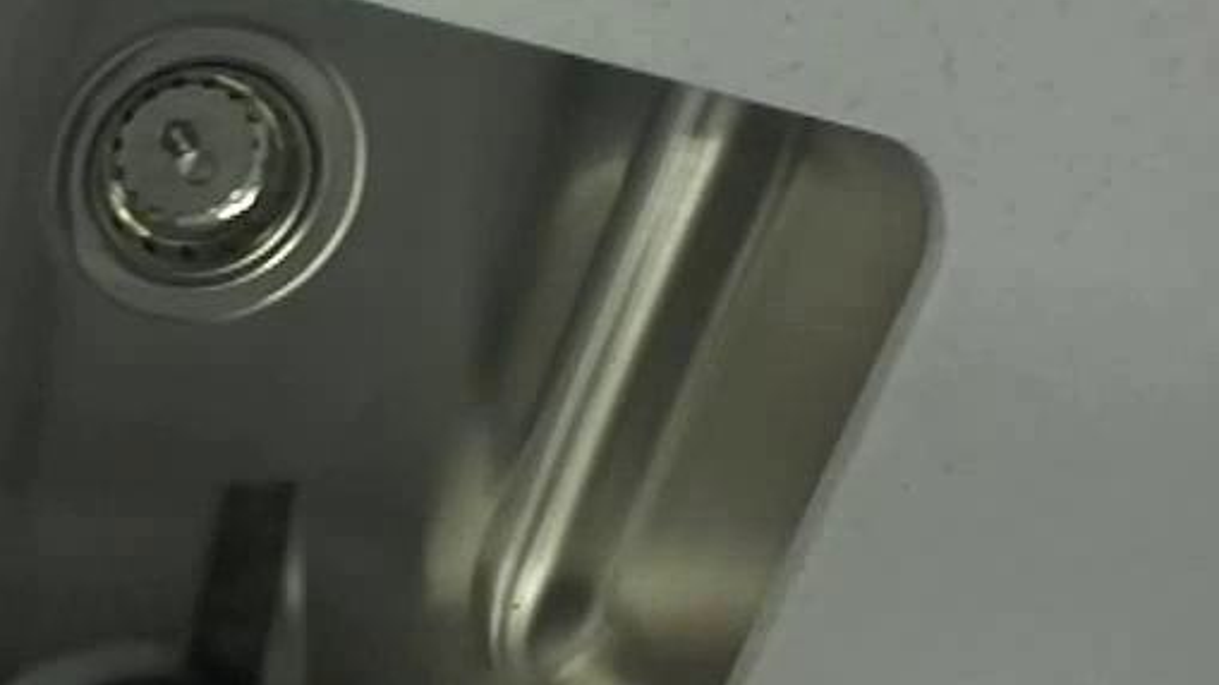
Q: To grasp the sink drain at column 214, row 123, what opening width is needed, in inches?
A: 4.2 inches wide.
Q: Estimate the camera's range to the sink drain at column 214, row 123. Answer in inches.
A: The camera is 25.1 inches from the sink drain at column 214, row 123.
